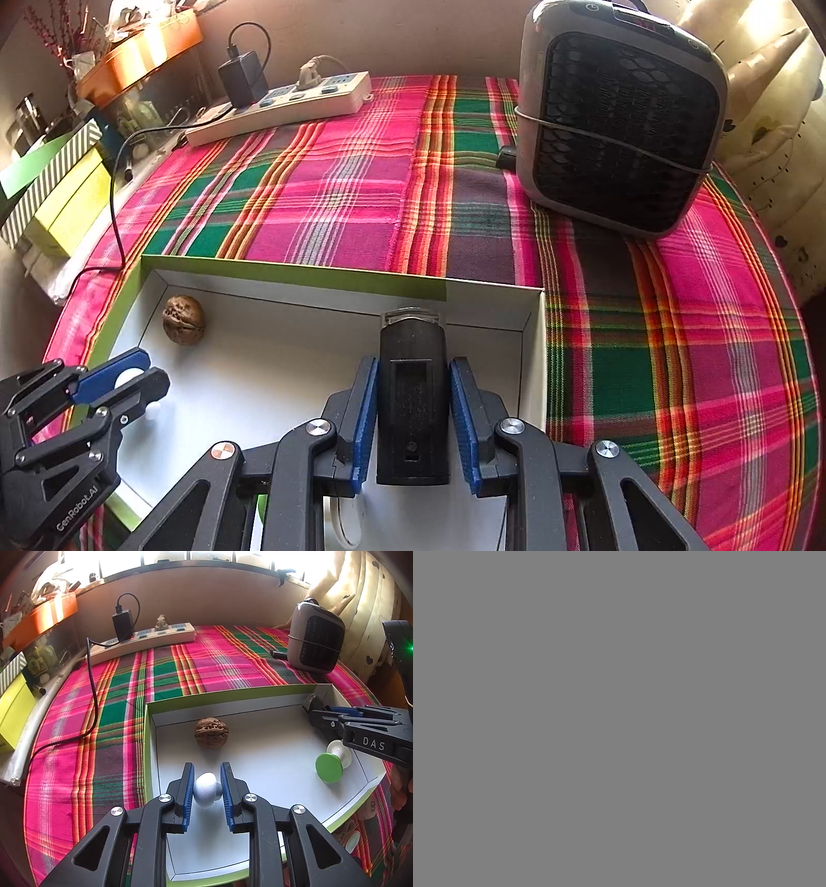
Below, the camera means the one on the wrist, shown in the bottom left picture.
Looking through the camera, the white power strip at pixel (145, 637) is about 27.4 centimeters away.
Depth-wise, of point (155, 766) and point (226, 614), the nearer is point (155, 766).
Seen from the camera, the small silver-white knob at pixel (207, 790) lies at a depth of 9.7 centimeters.
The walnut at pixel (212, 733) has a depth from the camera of 13.2 centimeters.
